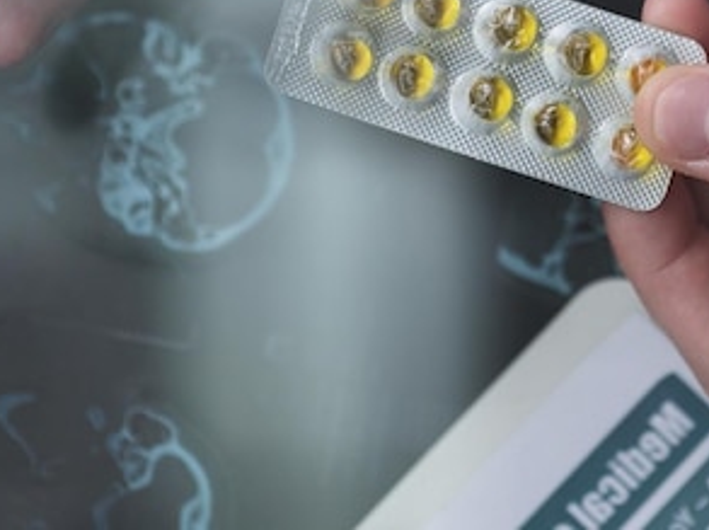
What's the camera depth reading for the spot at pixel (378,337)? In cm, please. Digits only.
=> 53.9
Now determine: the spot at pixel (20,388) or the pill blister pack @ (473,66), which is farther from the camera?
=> spot at pixel (20,388)
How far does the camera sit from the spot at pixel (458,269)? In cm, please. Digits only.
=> 54.1
